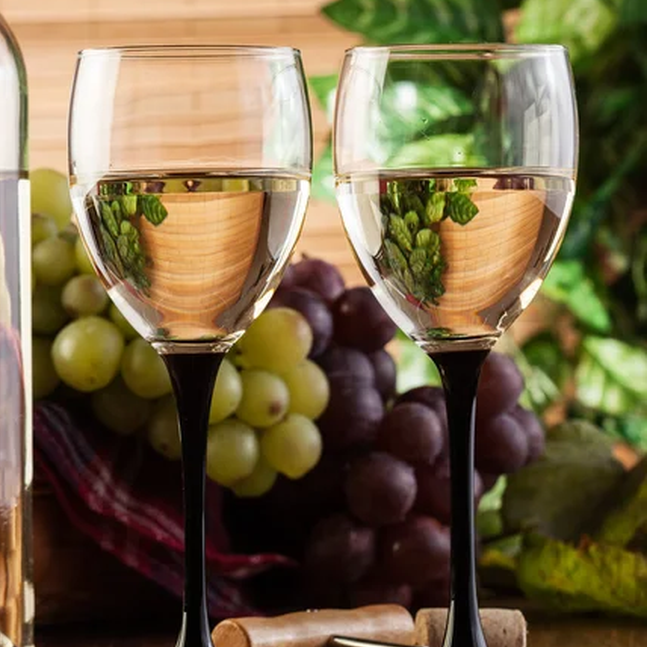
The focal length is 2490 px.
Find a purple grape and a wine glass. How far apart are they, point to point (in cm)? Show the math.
Purple grape: pixel (336, 558), depth ~ 88.5 cm
Wine glass: pixel (457, 266), depth ~ 69.4 cm
Offset across the image ~ 10.0 cm
Depth offset = 88.5 - 69.4 = 19.1 cm
Straight-line distance = sqrt(offset across the image**2 + depth offset**2) = sqrt(10.0**2 + 19.1**2) = 21.6 cm
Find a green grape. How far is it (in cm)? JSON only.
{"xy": [275, 340], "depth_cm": 88.5}
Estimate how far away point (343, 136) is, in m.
0.70
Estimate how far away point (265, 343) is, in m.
0.89
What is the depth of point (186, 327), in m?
0.71
